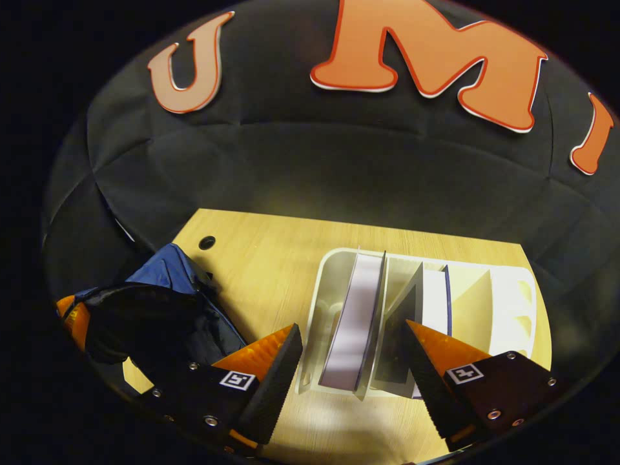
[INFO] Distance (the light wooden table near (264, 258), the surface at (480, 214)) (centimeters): 53.3
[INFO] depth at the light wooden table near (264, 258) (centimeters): 47.8
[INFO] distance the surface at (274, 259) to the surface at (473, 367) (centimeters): 44.9
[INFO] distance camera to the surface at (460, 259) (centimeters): 41.8
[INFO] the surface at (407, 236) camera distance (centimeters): 48.8
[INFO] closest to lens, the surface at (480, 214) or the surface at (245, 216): surface at (480, 214)
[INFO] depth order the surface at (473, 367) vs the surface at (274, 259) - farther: surface at (274, 259)
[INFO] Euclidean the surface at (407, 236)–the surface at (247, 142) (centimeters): 45.2
